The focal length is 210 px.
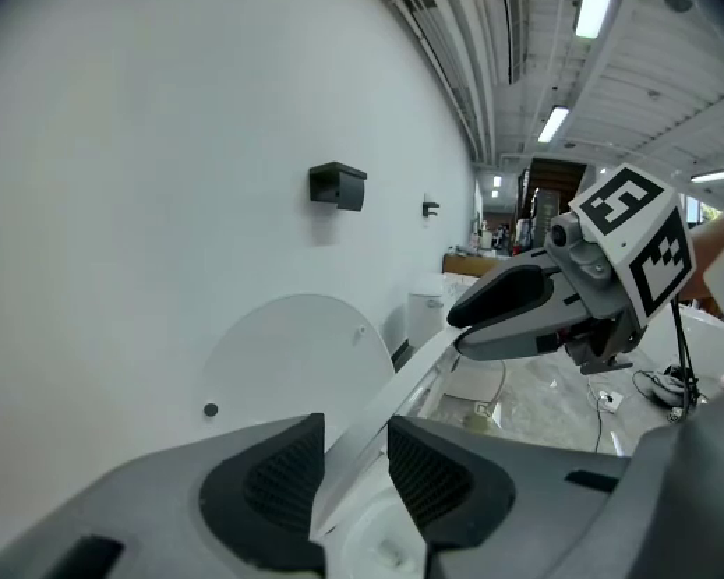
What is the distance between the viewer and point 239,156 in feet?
1.395

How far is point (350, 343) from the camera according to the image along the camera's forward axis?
347 millimetres

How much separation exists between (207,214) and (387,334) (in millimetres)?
1130

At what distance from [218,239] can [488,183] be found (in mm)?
7041

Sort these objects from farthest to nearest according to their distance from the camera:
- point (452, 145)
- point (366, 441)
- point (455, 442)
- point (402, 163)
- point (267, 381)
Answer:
point (452, 145), point (402, 163), point (267, 381), point (366, 441), point (455, 442)

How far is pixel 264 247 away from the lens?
0.529 meters

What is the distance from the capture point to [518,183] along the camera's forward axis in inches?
192.54

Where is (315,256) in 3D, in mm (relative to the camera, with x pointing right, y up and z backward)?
(-153, 113, -695)

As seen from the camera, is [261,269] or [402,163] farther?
[402,163]

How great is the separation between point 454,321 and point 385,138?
1.116 meters

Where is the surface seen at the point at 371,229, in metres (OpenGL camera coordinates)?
(0.046, 0.280, -0.973)

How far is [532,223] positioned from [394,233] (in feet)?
16.527

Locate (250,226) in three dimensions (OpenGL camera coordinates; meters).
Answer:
(-0.276, 0.162, -0.485)

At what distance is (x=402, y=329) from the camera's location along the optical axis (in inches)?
60.09

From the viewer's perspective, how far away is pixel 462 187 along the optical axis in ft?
10.160

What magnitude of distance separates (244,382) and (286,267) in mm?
432

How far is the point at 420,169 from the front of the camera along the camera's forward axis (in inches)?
56.08

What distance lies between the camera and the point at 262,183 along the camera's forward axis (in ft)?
1.617

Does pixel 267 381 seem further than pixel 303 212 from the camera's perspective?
No

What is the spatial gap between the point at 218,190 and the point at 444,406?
1.368m

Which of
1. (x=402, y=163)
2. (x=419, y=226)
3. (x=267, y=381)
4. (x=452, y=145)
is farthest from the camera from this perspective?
(x=452, y=145)

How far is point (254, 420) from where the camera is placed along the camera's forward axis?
219 millimetres
